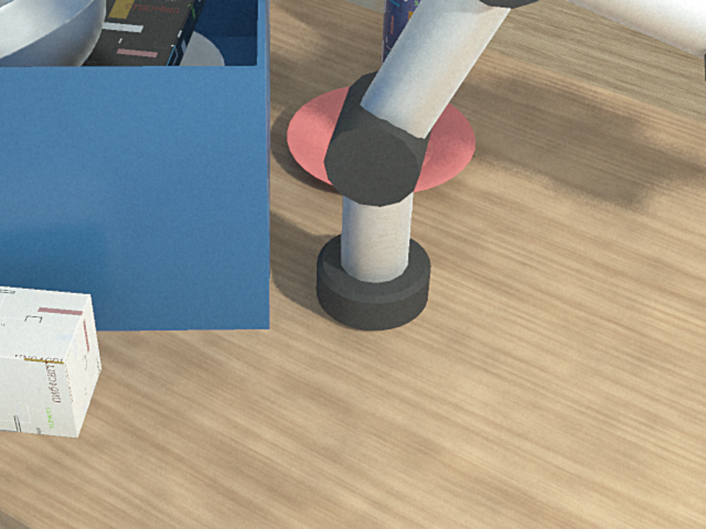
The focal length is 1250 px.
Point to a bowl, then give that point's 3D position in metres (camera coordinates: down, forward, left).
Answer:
(25, 29), at (-0.178, 0.935, 0.247)

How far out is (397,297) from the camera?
2.887 ft

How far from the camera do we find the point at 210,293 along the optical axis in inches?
34.34

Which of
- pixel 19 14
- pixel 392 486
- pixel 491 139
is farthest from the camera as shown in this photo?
pixel 491 139

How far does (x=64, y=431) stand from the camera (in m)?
0.81

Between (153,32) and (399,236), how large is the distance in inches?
9.79

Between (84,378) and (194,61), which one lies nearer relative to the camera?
(84,378)

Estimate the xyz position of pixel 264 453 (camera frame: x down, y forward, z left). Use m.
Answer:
(0.123, 0.812, 0.058)

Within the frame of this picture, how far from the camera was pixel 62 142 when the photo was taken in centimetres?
78.0

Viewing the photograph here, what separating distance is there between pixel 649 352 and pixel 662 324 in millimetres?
32

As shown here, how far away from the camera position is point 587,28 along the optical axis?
278.7cm

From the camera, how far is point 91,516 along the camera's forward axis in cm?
77.0

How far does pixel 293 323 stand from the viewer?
0.90 metres

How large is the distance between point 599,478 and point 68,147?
1.310 feet

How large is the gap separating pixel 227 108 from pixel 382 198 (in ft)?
0.40

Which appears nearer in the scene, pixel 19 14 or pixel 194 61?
pixel 19 14

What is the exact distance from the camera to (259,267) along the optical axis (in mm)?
858

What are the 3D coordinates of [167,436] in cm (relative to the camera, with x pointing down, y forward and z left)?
(11.4, 82.0, 12.3)
